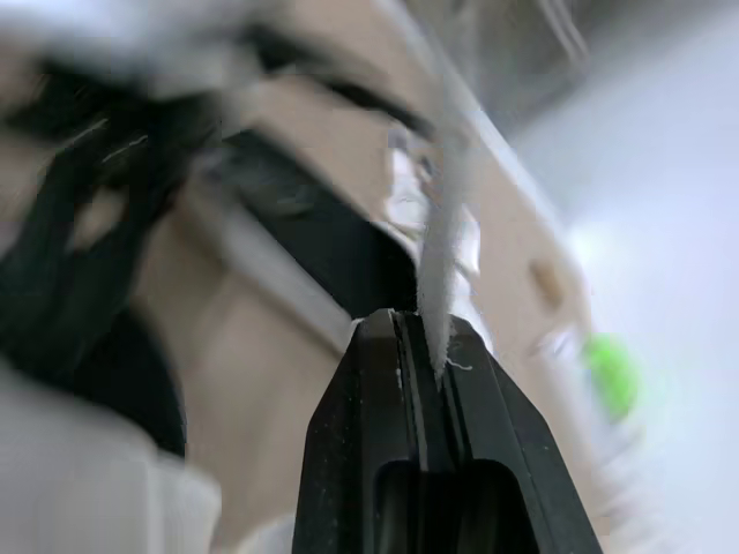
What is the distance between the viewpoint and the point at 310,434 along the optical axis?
63 mm

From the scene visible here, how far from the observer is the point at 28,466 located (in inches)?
5.63

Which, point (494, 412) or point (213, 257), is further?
point (213, 257)

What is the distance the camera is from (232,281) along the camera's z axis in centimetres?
22.6

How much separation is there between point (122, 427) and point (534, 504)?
15.3cm

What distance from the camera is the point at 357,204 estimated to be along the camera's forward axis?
340 millimetres

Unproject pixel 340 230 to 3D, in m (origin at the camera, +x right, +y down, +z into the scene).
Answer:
(-0.019, -0.030, 0.280)

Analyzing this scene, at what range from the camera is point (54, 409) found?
0.479 feet

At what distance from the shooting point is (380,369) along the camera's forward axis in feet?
0.217

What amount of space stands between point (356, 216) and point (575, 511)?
0.258m

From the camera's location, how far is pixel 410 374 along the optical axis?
0.218ft

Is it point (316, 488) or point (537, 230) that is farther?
point (537, 230)

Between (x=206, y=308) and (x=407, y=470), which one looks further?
(x=206, y=308)

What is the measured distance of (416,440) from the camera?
5.9cm

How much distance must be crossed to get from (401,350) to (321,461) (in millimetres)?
20

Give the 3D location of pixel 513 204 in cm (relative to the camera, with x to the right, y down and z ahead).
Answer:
(23.6, -12.2, 74.1)

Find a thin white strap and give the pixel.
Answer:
[440, 277]

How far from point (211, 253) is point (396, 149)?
237mm
